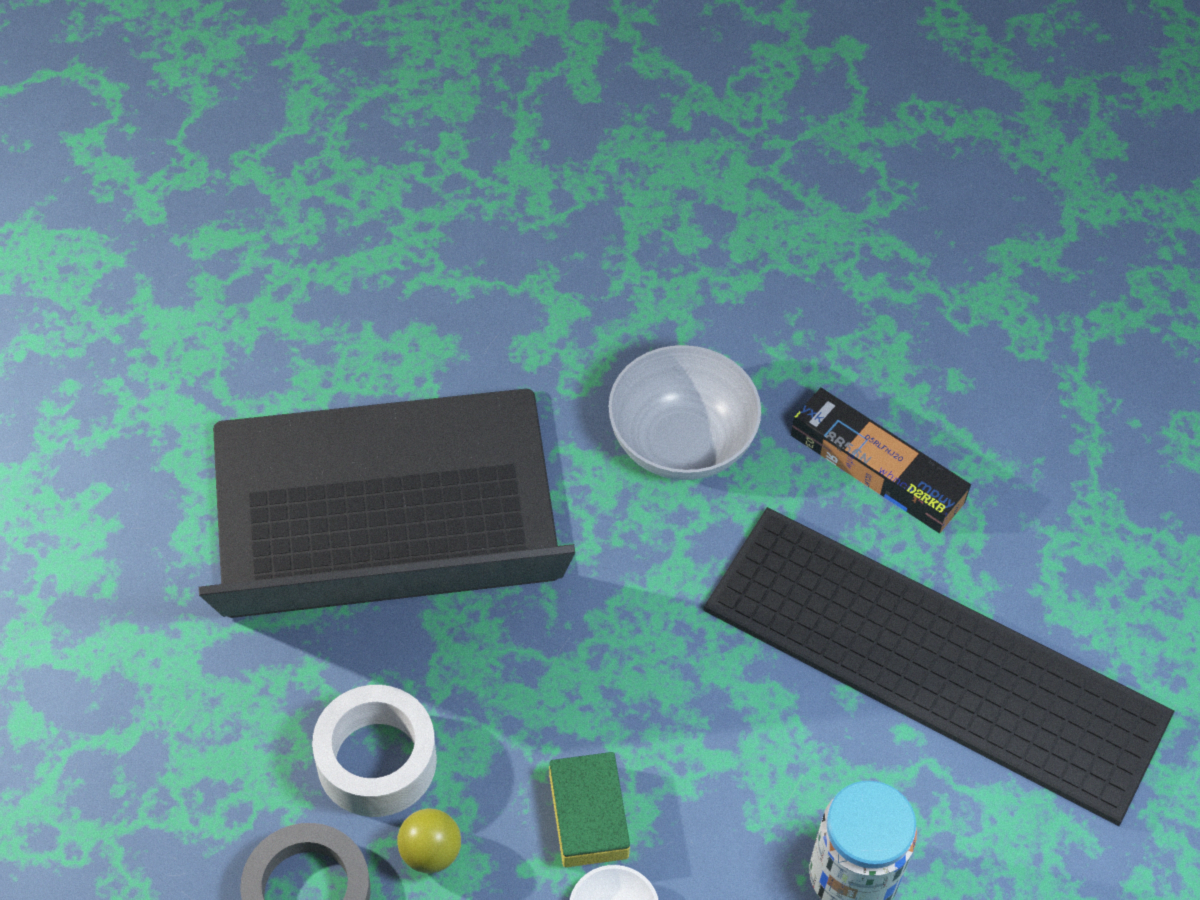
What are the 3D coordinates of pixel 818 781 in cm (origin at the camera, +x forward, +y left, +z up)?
(193.3, -20.2, -30.6)

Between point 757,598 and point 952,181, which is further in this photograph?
point 952,181

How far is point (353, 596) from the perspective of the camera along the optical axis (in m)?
1.965

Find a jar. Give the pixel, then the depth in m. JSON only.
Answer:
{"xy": [863, 843], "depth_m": 1.768}

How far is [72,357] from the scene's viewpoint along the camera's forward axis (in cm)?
216.9

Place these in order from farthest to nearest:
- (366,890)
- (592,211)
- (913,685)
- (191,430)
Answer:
(592,211), (191,430), (913,685), (366,890)

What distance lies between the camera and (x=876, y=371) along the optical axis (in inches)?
85.88

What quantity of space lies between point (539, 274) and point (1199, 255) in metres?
0.718

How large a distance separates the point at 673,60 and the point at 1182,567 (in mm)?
824

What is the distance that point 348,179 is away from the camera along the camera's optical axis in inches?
90.73

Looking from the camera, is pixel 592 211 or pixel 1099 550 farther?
pixel 592 211

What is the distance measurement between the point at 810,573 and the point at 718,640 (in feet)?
0.369

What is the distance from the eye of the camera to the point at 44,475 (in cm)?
209.2

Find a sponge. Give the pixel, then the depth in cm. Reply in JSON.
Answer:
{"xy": [589, 809], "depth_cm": 187.8}

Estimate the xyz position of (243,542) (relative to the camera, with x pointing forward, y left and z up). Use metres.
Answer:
(2.042, 0.348, -0.090)

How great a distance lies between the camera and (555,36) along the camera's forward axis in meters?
2.425

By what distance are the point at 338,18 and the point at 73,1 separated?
311mm

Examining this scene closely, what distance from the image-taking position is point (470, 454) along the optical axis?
2.102m

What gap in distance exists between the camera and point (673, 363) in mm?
2133
